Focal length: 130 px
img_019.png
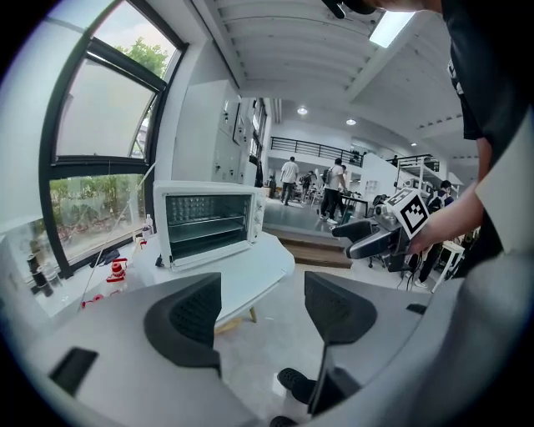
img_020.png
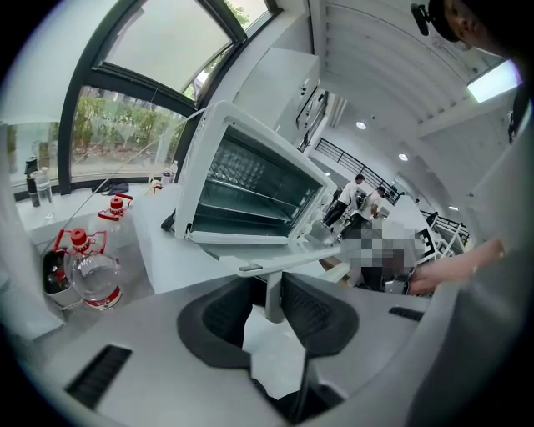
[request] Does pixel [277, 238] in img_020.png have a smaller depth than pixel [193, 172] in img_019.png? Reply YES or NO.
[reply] YES
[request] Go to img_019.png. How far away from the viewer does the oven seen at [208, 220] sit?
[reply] 0.440 m
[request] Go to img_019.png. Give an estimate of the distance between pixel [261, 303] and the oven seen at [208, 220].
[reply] 0.996 m
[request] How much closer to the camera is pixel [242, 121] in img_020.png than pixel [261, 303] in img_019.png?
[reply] 0.828 m
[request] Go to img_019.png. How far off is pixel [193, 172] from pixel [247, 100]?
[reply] 2.620 m
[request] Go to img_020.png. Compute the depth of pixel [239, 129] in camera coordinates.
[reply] 0.178 m
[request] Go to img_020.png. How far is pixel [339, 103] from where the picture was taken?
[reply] 4.080 m
